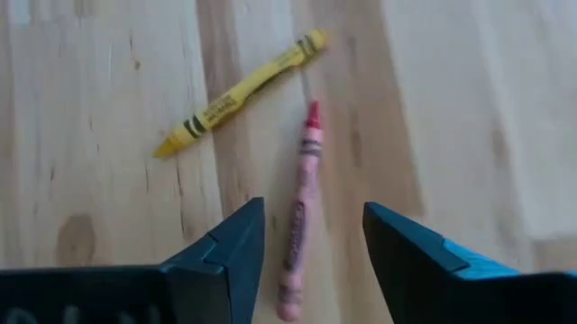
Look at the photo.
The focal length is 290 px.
Which is closer, the yellow crayon near column 240, row 94 or the red crayon near column 301, row 216, to the gripper fingertips? Answer: red crayon
